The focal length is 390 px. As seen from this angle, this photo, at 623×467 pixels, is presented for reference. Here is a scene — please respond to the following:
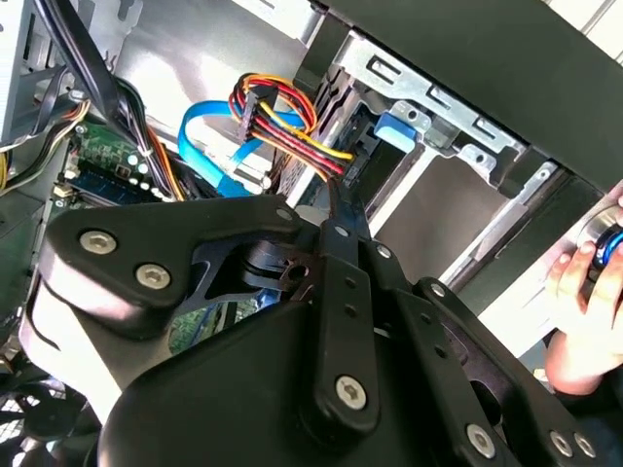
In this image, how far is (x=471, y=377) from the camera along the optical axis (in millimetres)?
104

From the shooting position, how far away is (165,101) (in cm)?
29.9

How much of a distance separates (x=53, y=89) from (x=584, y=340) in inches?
19.54

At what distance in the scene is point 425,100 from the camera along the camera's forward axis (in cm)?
13.8

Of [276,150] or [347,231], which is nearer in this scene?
[347,231]

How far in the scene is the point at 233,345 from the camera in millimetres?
72

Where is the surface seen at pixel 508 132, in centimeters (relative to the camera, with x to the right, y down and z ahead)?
(7.5, -3.7, 14.4)

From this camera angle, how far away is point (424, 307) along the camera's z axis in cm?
10.0

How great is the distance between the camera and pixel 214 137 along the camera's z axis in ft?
1.015

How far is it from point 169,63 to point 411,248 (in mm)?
222

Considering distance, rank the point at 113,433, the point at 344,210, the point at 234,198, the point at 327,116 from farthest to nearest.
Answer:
1. the point at 327,116
2. the point at 344,210
3. the point at 234,198
4. the point at 113,433

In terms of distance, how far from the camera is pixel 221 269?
0.110 m

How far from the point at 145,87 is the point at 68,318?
0.271 m

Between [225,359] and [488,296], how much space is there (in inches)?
5.79

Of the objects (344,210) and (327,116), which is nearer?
(344,210)

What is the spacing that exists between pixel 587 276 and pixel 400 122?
0.323 metres

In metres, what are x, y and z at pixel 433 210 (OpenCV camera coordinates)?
(0.081, -0.013, 0.255)

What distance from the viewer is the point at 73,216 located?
0.075 m

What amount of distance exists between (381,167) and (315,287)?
91mm

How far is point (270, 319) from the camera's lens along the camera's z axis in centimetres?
8.2

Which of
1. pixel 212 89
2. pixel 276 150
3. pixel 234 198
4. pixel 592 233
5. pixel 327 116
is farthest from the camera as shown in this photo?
pixel 592 233

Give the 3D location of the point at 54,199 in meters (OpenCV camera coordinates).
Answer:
(-0.216, -0.026, 0.322)

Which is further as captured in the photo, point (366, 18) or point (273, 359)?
point (366, 18)
